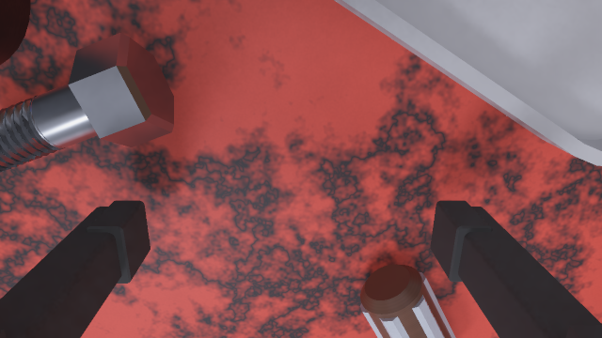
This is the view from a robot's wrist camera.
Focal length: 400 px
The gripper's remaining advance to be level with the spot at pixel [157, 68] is 0.5 inches.
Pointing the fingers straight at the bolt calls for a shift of 1.7 inches left and 1.6 inches up.
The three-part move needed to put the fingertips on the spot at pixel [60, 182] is 3.0 inches left, 0.3 inches up and 0.6 inches forward.
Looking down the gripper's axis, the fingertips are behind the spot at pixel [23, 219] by 0.6 inches.
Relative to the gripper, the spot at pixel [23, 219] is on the left.
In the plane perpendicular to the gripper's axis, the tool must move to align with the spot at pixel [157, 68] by 1.5 inches left and 1.8 inches up.
